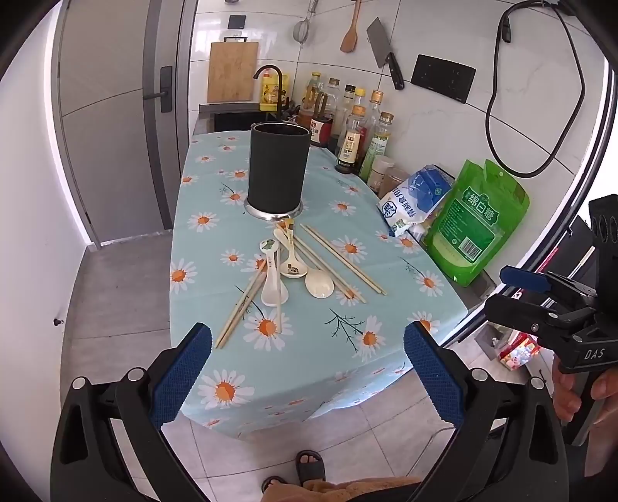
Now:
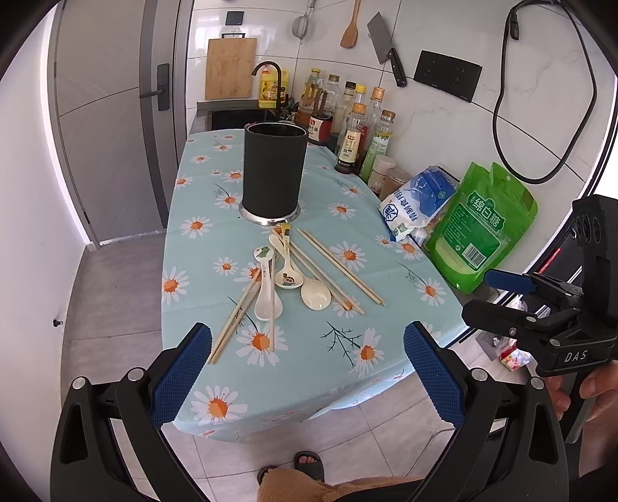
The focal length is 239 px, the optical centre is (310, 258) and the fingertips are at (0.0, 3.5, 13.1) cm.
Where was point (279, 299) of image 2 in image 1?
[284, 287]
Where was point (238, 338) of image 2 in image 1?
[245, 324]
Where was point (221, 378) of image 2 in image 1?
[228, 362]
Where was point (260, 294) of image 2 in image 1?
[266, 282]
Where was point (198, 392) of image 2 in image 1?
[206, 377]
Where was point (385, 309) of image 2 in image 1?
[386, 298]
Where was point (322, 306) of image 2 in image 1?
[325, 294]
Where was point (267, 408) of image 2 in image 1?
[274, 391]
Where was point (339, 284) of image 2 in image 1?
[341, 274]
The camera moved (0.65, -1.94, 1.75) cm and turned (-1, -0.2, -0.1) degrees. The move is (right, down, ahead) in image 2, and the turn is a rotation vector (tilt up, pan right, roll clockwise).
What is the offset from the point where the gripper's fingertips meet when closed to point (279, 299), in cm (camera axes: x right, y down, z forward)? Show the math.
In image 1: (284, 287)
Lens distortion: small
Without the rotation = (284, 287) rotated by (1, 0.2, 0.1) degrees = (285, 283)
Shift in y = 283 - 299 = -16 px
Pixels from centre = 283 - 258 = 25 px
Depth = (focal length · move down - pixels from centre · move ahead) / shift = (239 · (-1.94) - 25 · 1.75) / (-16) = (-463.66 - 43.75) / (-16) = -507.41 / (-16) = 31.7 cm
Right of the camera = (x - centre x) · depth / focal length = (279 - 310) · 31.7 / 239 = -4.1 cm
Down from the camera = (y - centre y) · depth / focal length = (299 - 258) · 31.7 / 239 = 5.4 cm
From the fingertips = (right, down, depth) - fingertips = (-4.1, 5.4, 31.7) - (0.0, 3.5, 13.1) = (-4.1, 1.9, 18.6) cm
If I closed now, would that point be between the fingertips? no
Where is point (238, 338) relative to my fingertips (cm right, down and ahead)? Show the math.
In image 1: (245, 324)
Lens distortion: too large to triangulate
Depth ≈ 27.5 cm
Right of the camera ≈ -8.8 cm
Down from the camera ≈ 9.9 cm
From the fingertips = (right, down, depth) - fingertips = (-8.8, 9.9, 27.5) - (0.0, 3.5, 13.1) = (-8.8, 6.4, 14.4) cm
If I closed now, would that point be between the fingertips? no
